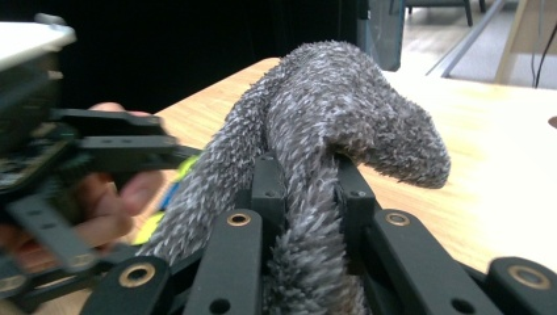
Question: 40 mm — is the cloth @ (329, 110) closer than that to the camera? Return a boolean.
Answer: False

Question: What is the direct line distance between the cloth @ (329, 110) and the spot at (363, 131)? (in mm) Use a full sentence.
Answer: The vector from the cloth @ (329, 110) to the spot at (363, 131) has a length of 13 mm.

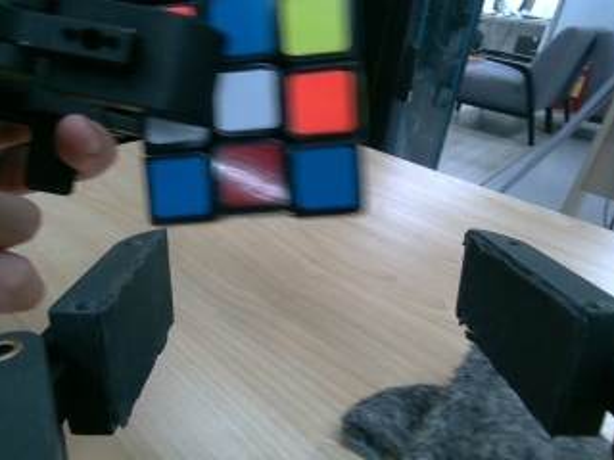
Question: 400 mm — is the cloth @ (440, 424) closer than that to the camera? Return a boolean.
Answer: True

Question: What is the direct line distance between the cloth @ (440, 424) and the grey chair @ (536, 79)? (in mm) Use a full sentence.
Answer: The vector from the cloth @ (440, 424) to the grey chair @ (536, 79) has a length of 3280 mm.

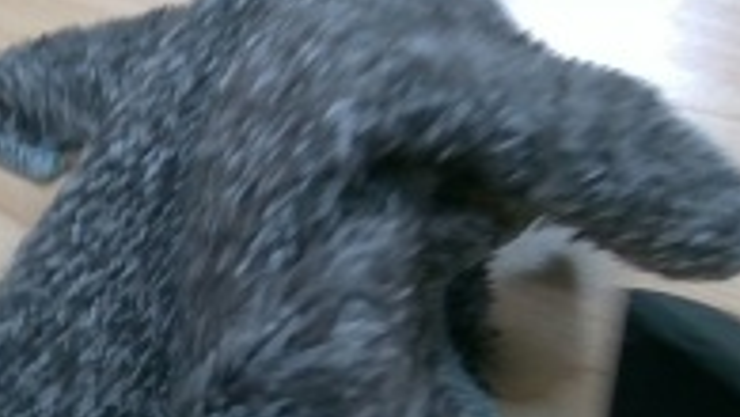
Question: 200 mm — is the grey fuzzy glove @ (313, 358) closer than that to the camera? Return a boolean.
Answer: True

Question: What is the direct line distance between the spot at (681, 271) and the grey fuzzy glove @ (313, 358)? (in mm) Use a full sentence.
Answer: The vector from the spot at (681, 271) to the grey fuzzy glove @ (313, 358) has a length of 52 mm.

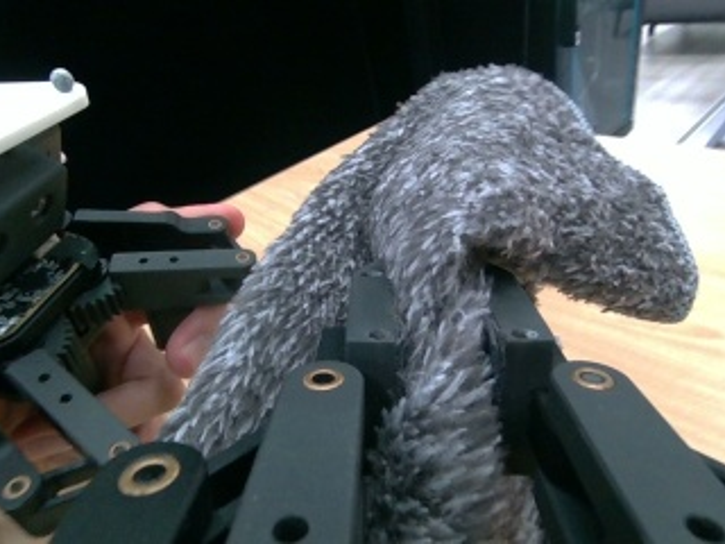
Question: 1000 mm — is the spot at (630, 87) closer than that to the camera? Return a boolean.
Answer: False

Question: What is the direct line distance between the grey fuzzy cloth @ (499, 191) and the spot at (630, 87)? (in mm) Use a full sentence.
Answer: The vector from the grey fuzzy cloth @ (499, 191) to the spot at (630, 87) has a length of 1967 mm.

